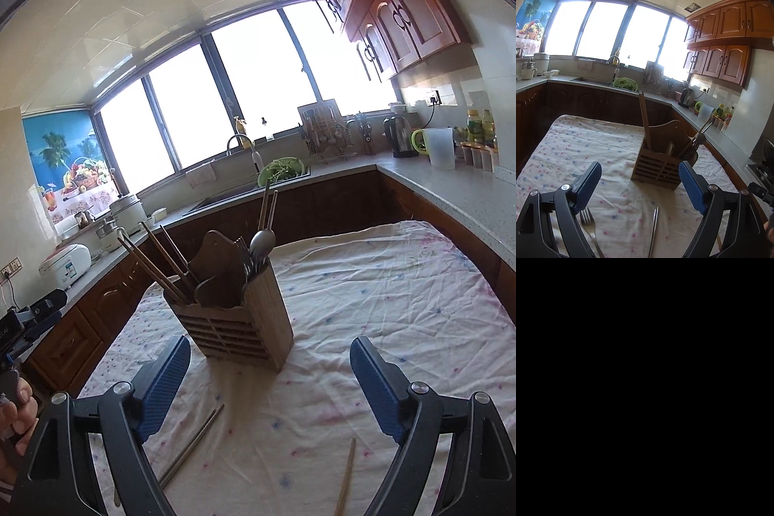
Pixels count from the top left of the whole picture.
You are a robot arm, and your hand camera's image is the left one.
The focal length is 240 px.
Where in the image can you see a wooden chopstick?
(346, 480)

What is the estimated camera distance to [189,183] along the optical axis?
1884mm

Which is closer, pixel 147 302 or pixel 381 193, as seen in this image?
pixel 147 302

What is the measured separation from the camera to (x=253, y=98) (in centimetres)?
164.9

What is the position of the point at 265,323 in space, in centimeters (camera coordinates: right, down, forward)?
(0.8, 7.7, 28.3)

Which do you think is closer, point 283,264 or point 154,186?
point 283,264

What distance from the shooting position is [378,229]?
0.513m

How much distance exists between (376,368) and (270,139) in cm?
182.4

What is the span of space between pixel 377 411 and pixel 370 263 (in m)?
0.415

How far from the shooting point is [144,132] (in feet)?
6.275

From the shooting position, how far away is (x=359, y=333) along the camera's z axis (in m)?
0.310

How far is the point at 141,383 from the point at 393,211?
1164mm

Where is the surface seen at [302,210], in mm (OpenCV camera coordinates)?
(234, -250, 1262)

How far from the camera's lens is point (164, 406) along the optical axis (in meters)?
0.080

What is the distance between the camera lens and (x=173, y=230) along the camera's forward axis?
1.462 m

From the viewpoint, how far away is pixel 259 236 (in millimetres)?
273

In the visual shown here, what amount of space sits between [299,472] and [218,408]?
14.4 centimetres

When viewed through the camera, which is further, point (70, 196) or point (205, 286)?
point (70, 196)

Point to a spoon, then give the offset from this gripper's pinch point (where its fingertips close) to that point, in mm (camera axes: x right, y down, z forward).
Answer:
(261,241), offset (-2, -62, 143)
